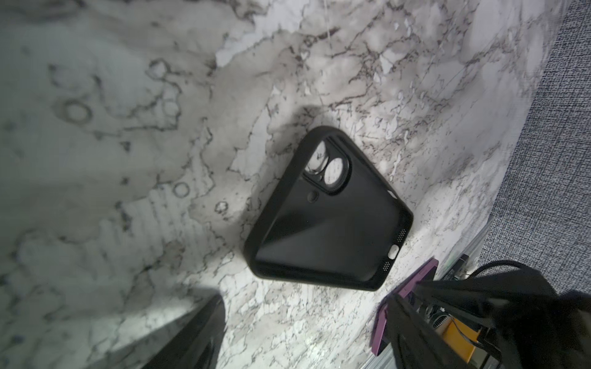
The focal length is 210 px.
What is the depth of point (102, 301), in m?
0.067
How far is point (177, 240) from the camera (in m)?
0.076
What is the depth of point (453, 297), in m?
0.171
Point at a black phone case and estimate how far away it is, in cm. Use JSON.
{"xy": [325, 232], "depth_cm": 12.5}
